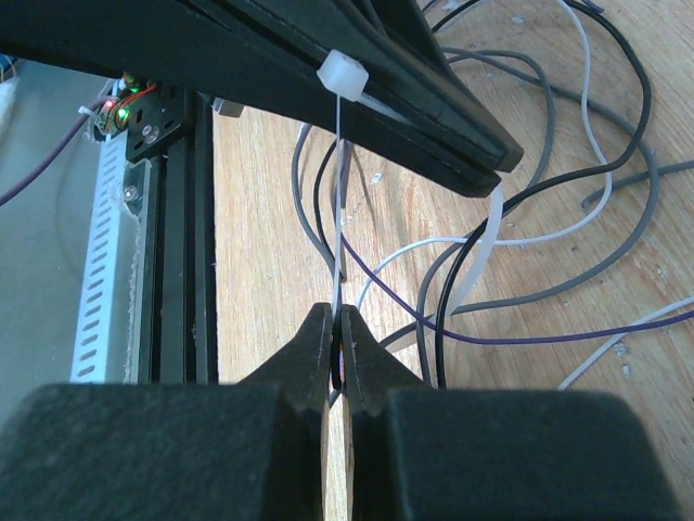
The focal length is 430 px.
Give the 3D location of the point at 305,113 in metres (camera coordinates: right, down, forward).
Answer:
(-0.009, -0.032, 0.090)

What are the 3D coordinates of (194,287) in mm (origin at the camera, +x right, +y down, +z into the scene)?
(-99, 15, 271)

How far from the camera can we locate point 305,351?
9.9 cm

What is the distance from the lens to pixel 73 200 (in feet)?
1.27

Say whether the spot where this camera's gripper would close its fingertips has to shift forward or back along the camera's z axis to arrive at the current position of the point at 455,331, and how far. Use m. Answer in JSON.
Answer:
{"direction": "forward", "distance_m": 0.028}

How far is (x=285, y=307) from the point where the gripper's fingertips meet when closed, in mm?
82

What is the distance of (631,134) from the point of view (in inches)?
6.68

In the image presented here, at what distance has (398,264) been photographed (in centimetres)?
20.1

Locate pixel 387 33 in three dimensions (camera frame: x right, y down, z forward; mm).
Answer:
(10, -60, 111)

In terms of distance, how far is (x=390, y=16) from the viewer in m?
0.11

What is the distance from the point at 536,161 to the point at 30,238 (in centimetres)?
44.4

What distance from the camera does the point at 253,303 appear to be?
23.9cm

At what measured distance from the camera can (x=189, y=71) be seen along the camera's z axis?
0.09m

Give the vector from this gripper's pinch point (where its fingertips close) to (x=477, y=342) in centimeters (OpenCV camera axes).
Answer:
(5.7, 1.4, 2.2)

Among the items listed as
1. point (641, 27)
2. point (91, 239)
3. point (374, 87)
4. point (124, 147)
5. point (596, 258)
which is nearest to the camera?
point (374, 87)

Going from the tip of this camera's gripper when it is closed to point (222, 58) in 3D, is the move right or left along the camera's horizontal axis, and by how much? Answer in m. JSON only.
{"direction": "left", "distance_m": 0.020}

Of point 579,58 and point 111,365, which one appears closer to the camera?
point 579,58

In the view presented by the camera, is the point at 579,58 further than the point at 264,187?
No

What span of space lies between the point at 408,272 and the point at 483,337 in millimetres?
45

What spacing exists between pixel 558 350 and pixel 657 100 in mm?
109

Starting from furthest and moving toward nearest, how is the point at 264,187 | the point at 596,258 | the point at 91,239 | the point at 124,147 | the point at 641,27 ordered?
the point at 124,147 > the point at 91,239 > the point at 264,187 > the point at 641,27 > the point at 596,258

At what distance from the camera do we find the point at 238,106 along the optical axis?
14.7 centimetres

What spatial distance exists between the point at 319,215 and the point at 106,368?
176 millimetres

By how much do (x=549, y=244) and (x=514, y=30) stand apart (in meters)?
0.12

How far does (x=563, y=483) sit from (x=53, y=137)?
56.5 centimetres

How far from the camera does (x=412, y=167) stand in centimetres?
9.4

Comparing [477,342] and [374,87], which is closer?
[374,87]
